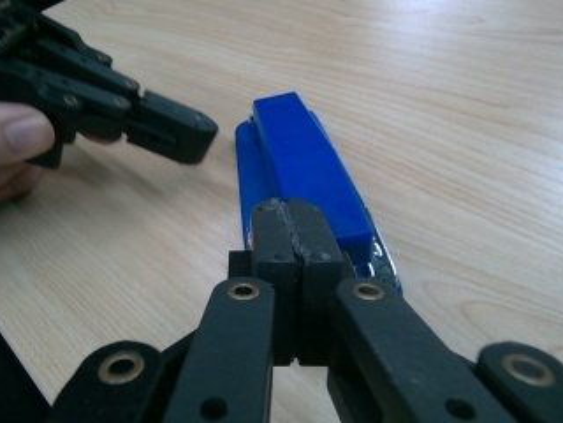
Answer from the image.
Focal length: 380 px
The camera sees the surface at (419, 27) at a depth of 0.294 m.
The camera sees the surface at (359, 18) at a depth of 0.313 m.
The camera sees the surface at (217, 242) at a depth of 0.182 m.
